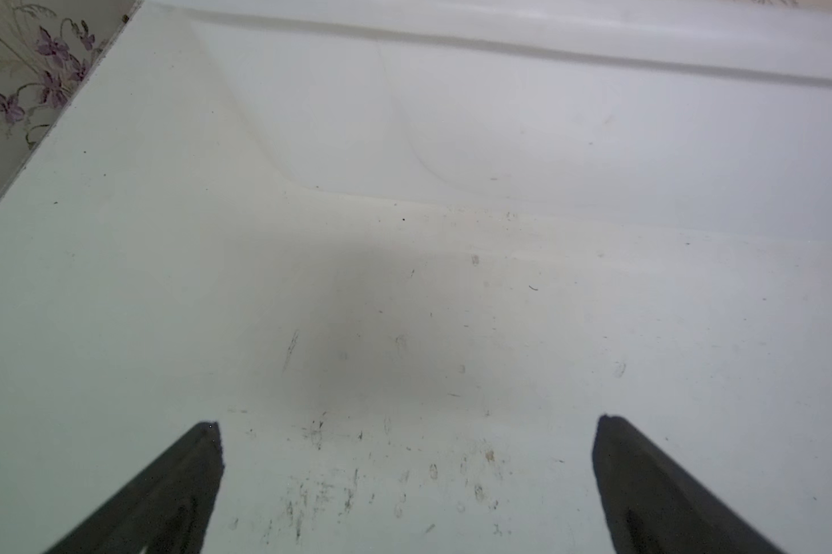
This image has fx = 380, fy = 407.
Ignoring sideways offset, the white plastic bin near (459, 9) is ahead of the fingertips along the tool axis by 4.3 cm.
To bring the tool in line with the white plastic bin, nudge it right.
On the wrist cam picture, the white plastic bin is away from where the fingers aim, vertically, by 8.9 cm up.
